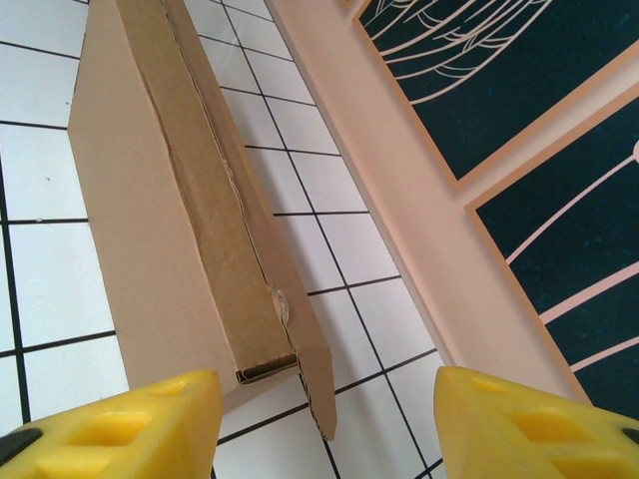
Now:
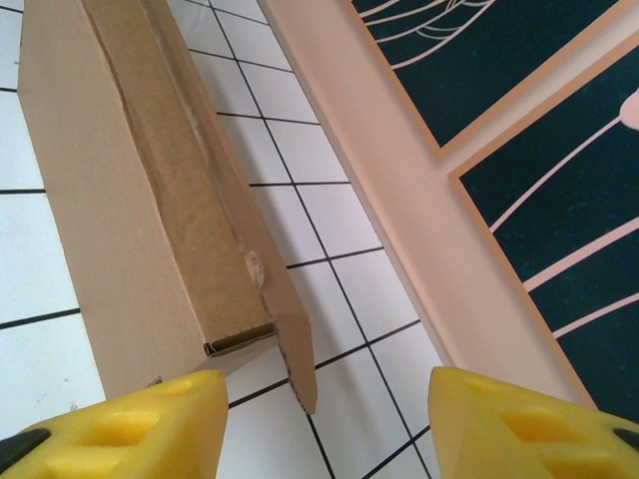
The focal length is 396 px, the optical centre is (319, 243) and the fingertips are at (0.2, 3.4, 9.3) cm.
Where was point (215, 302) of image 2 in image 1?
[246, 333]
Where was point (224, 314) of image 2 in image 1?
[254, 345]
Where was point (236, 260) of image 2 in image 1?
[265, 295]
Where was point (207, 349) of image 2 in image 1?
[239, 377]
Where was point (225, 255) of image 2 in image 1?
[255, 290]
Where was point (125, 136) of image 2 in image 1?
[170, 181]
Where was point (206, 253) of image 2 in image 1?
[238, 288]
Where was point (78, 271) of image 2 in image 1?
[115, 296]
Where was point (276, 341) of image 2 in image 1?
[298, 370]
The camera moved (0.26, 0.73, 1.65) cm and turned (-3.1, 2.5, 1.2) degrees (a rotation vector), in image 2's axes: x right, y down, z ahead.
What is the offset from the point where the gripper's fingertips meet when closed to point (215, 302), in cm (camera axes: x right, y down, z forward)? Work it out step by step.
In image 1: (246, 333)
Lens distortion: small
With the camera's turn undone = (246, 333) rotated by (3.1, -2.5, -1.2) degrees = (231, 313)
Parallax in x = 231 - 215 = 16 px
Pixels from centre = 231 - 319 = -88 px
Depth = (focal length * move right - pixels from centre * move ahead) / parallax = (396 * 0.26 - (-88) * 1.65) / 16 = (102.96 - (-145.2)) / 16 = 248.16 / 16 = 15.5 cm
Right of the camera = (x - centre x) * depth / focal length = (215 - 319) * 15.5 / 396 = -4.1 cm
Down from the camera = (y - centre y) * depth / focal length = (302 - 243) * 15.5 / 396 = 2.3 cm
Offset = (right, down, depth) - fingertips = (-4.1, 2.3, 15.5) - (0.2, 3.4, 9.3) = (-4.3, -1.1, 6.2) cm
Would the fingertips close on that exact spot? no
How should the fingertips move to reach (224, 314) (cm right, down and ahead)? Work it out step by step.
In image 1: (254, 345)
Lens distortion: small
With the camera's turn undone = (254, 345) rotated by (3.1, -2.5, -1.2) degrees = (239, 325)
Parallax in x = 239 - 224 = 15 px
Pixels from centre = 239 - 319 = -80 px
Depth = (focal length * move right - pixels from centre * move ahead) / parallax = (396 * 0.26 - (-80) * 1.65) / 15 = (102.96 - (-132)) / 15 = 234.96 / 15 = 15.7 cm
Right of the camera = (x - centre x) * depth / focal length = (224 - 319) * 15.7 / 396 = -3.8 cm
Down from the camera = (y - centre y) * depth / focal length = (314 - 243) * 15.7 / 396 = 2.8 cm
Offset = (right, down, depth) - fingertips = (-3.8, 2.8, 15.7) - (0.2, 3.4, 9.3) = (-4.0, -0.6, 6.4) cm
Would the fingertips close on that exact spot? no
